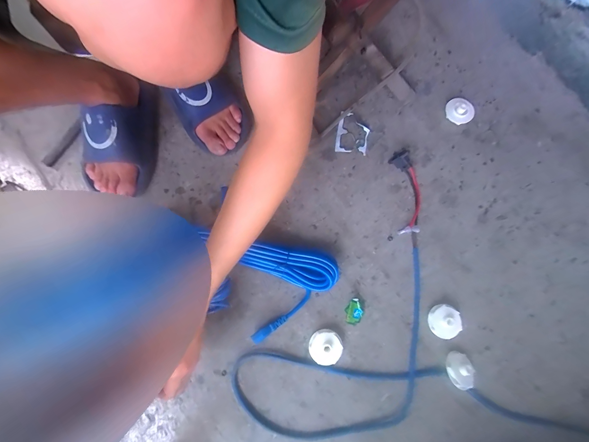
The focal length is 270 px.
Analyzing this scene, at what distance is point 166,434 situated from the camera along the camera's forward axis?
429 mm

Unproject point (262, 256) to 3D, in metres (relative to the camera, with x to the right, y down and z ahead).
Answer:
(-0.053, 0.059, 0.446)

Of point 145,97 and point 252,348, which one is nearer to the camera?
point 252,348

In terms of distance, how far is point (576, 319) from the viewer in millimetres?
476

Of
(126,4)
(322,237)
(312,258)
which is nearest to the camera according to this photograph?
(126,4)

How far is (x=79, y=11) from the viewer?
0.131 meters

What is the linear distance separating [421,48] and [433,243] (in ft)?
1.385

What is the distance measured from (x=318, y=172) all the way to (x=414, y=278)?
10.53 inches

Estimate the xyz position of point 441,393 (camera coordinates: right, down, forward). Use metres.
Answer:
(0.245, 0.287, 0.445)

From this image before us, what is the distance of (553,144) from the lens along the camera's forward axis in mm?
543

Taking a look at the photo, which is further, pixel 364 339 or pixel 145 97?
pixel 145 97

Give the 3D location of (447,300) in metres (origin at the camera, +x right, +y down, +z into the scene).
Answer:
(0.273, 0.142, 0.477)

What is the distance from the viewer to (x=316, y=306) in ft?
1.561

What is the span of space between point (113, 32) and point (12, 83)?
0.862 feet

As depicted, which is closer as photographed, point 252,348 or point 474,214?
point 252,348

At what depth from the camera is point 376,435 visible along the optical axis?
433mm

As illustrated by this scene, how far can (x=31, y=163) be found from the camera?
0.521 metres

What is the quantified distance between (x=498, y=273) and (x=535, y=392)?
20.0 centimetres

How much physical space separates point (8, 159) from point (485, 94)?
0.984 meters

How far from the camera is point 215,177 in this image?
51.4 centimetres

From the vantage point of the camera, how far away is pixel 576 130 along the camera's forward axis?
22.68 inches

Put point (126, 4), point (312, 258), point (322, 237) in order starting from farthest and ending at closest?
1. point (322, 237)
2. point (312, 258)
3. point (126, 4)

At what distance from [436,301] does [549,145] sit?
0.404 m
